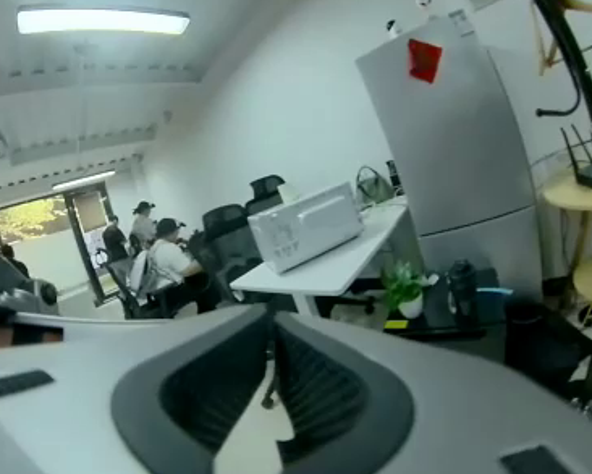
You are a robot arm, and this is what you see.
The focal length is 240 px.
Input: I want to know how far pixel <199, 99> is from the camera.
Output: Approximately 2.64m.
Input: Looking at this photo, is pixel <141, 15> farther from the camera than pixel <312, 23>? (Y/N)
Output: N.
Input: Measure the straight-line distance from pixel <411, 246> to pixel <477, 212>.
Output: Close to 0.74m.
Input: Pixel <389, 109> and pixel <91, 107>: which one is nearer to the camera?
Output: Pixel <389, 109>, I think.
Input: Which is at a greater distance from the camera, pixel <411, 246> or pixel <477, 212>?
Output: Farther: pixel <411, 246>
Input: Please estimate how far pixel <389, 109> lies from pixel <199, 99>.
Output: About 2.68m.
